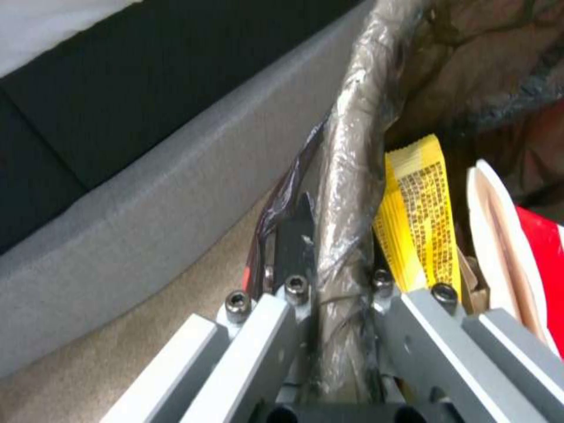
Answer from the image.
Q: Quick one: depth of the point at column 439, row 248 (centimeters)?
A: Maybe 13.1cm.
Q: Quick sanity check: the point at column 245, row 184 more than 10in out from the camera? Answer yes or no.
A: yes
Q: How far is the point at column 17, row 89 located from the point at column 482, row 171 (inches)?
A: Looks like 14.3in.
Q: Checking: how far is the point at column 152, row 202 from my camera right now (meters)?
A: About 0.361m from the camera.
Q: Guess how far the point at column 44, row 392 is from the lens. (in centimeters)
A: That's 42.9cm.
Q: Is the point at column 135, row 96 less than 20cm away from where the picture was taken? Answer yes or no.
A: no
